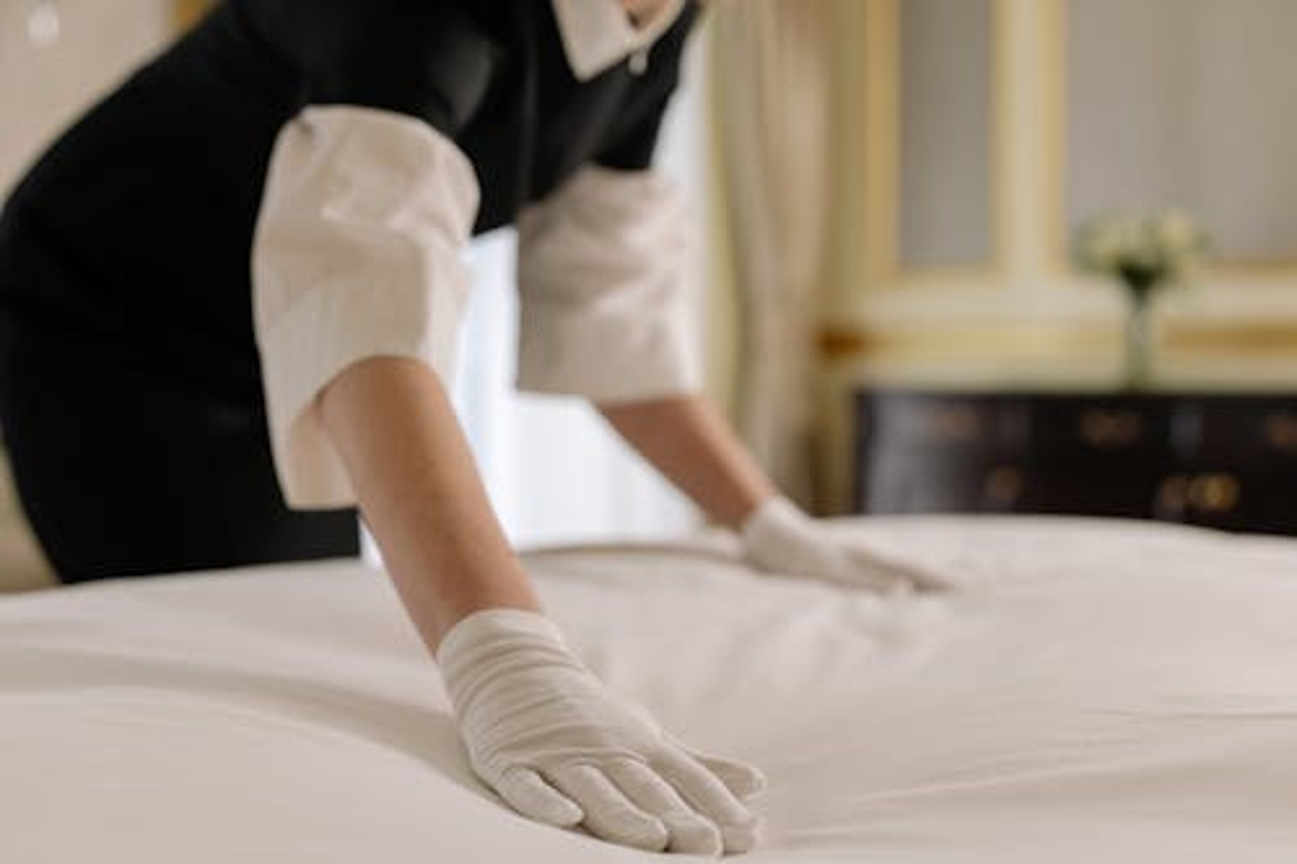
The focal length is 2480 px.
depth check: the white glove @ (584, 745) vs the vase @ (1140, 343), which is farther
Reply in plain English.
The vase sits farther back.
